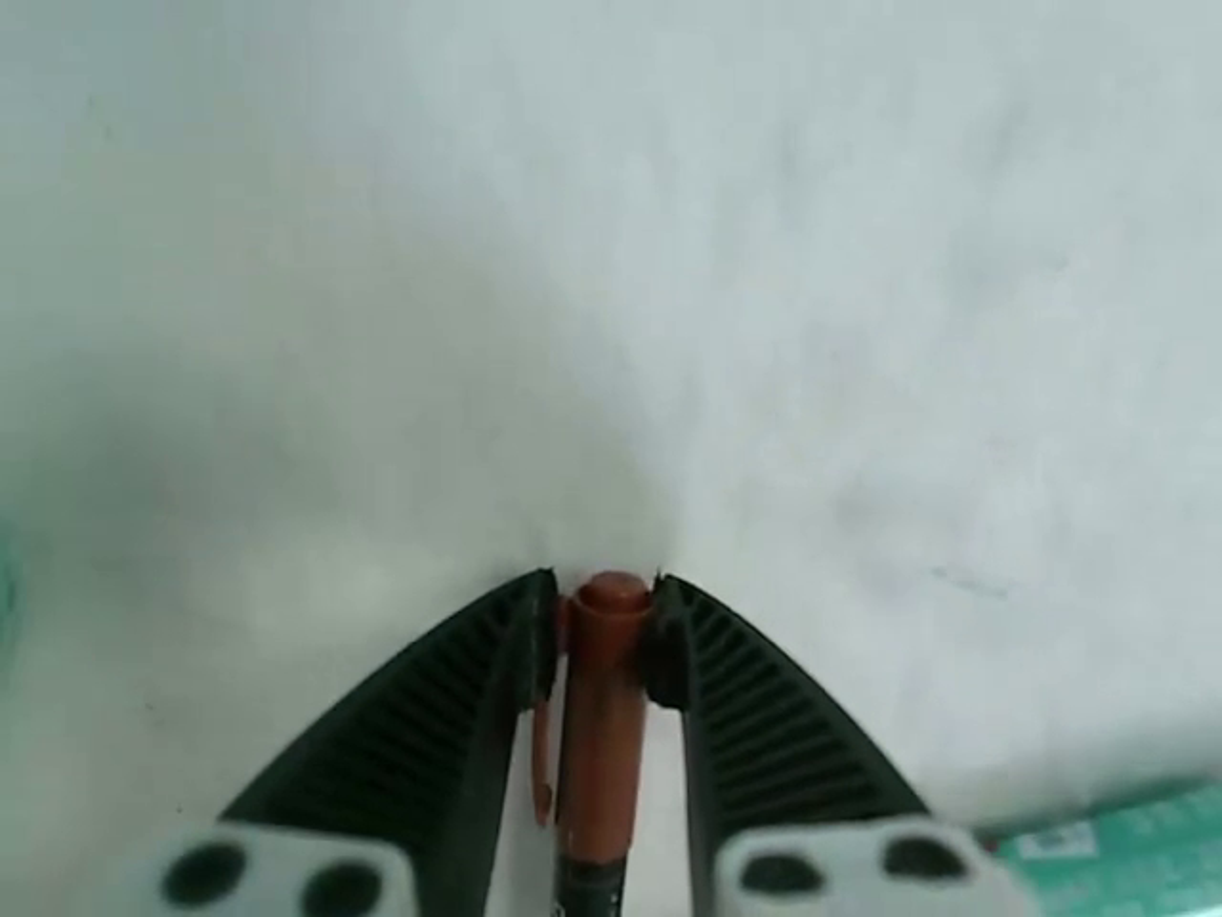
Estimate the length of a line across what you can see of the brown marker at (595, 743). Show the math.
Physical size ≈ 1.2 cm
Edges: (561, 743), (641, 745)
Apparent size = sqrt((641 - 561)^2 + (745 - 743)^2) = 80 px
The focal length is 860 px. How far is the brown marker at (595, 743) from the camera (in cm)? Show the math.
Distance from the camera = focal length * physical size / apparent size = 860 * 1.2 / 80 = 12.9 cm
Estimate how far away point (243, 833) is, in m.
0.079
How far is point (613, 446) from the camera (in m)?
0.142
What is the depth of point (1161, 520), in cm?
14.5
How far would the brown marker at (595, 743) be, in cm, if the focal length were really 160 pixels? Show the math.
Distance from the camera = focal length * physical size / apparent size = 160 * 1.2 / 80 = 2.4 cm
